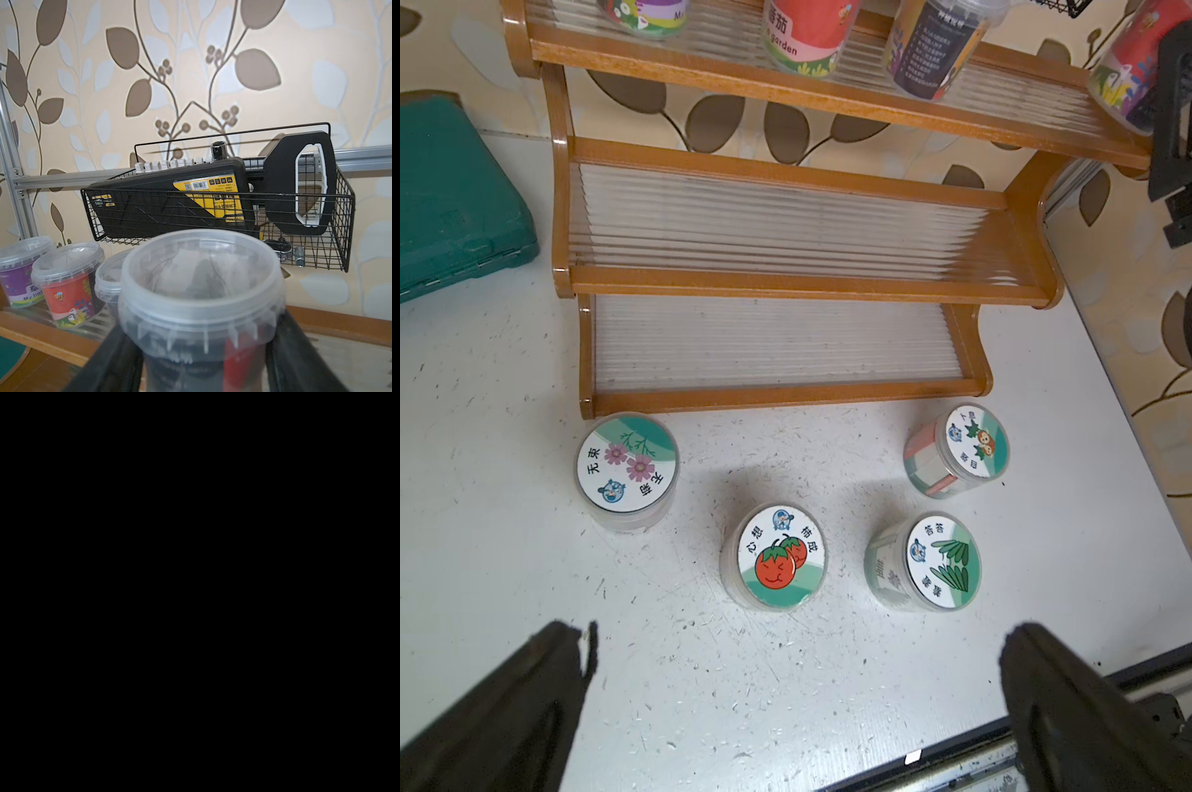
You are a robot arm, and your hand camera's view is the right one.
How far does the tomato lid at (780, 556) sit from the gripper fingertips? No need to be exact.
28 centimetres
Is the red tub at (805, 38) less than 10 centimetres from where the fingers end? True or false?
False
